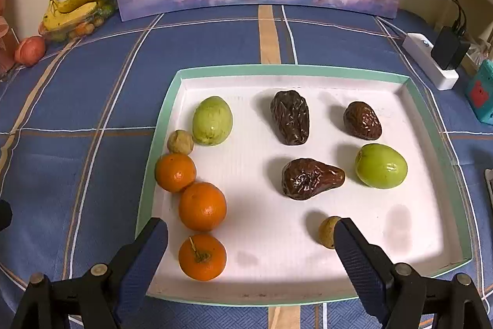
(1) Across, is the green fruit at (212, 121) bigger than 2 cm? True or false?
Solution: True.
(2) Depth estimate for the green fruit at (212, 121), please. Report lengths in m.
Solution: 0.209 m.
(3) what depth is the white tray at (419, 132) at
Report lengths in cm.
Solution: 23.5 cm.
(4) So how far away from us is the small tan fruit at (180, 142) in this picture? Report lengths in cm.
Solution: 21.6 cm.
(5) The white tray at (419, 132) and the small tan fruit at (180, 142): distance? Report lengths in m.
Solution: 0.271 m.
